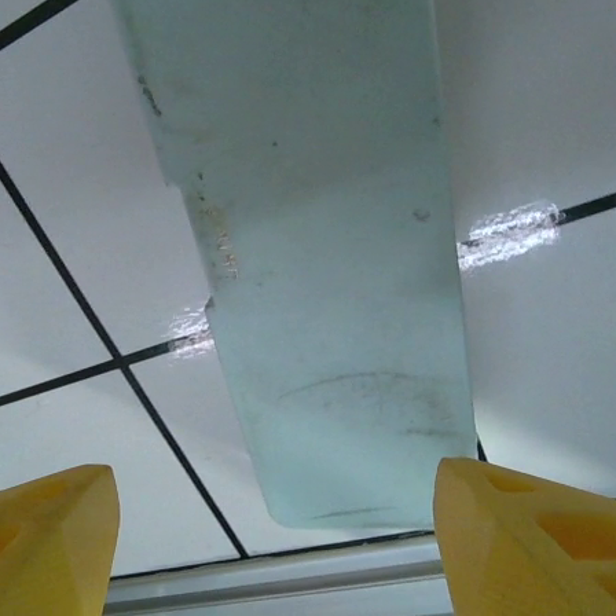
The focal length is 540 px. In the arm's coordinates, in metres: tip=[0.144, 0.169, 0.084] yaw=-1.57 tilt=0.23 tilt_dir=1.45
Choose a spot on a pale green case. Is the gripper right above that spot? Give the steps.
Pale green case: at (303, 231)
Spot straight below the gripper: (316, 337)
Offset right in the image ≈ -0.004 m
Offset up in the image ≈ 0.029 m
Image right, in the arm's axes = (cos(yaw), sin(yaw)) = (cos(-1.57), sin(-1.57)) = (0.001, -1.000)
Image up, in the arm's axes = (-sin(yaw), cos(yaw)) = (1.000, 0.001)
Move = offset right × image right + offset up × image up = -0.004 × (0.001, -1.000) + 0.029 × (1.000, 0.001) = (0.029, 0.004) m
Goal = tip + move = (0.144, 0.169) + (0.029, 0.004) = (0.173, 0.173) m
Length of the move = √(0.029² + 0.004²) = 0.029 m
Lined up (within 0.02 m)? 0.029 ≥ 0.02, so no
